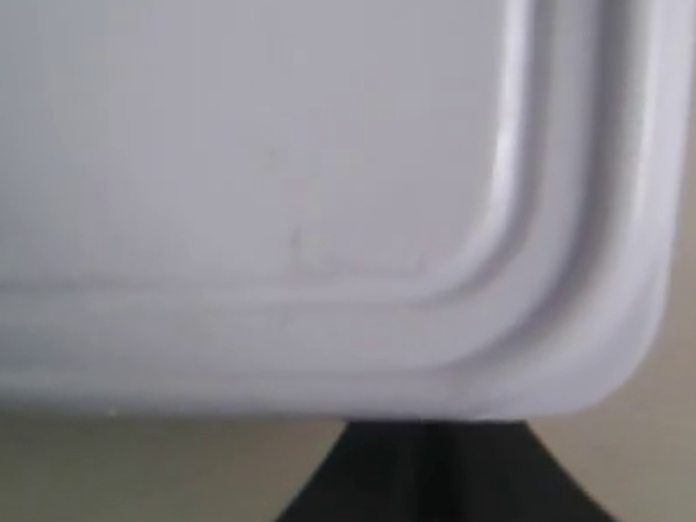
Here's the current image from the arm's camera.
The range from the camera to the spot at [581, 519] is 7.7 centimeters.
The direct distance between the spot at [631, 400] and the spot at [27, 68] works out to 12.1 centimeters.
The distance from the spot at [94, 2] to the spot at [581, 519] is 11.6 centimeters.
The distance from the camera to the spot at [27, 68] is 15.2 centimeters.
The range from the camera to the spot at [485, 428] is 9.5 centimeters.
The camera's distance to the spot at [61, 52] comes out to 15.0 centimeters.
